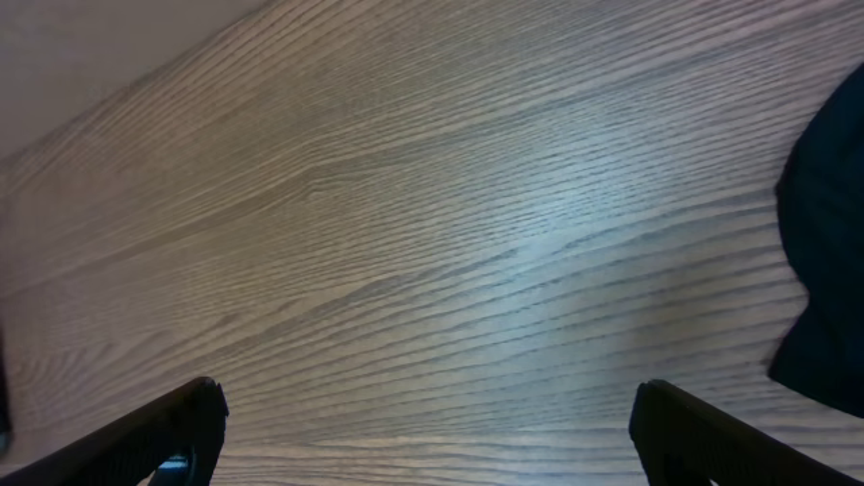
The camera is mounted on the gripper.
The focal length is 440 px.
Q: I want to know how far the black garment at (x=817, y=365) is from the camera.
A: 23.0cm
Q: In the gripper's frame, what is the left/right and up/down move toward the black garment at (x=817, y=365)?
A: 20.6cm right / 8.4cm down
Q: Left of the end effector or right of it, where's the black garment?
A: right
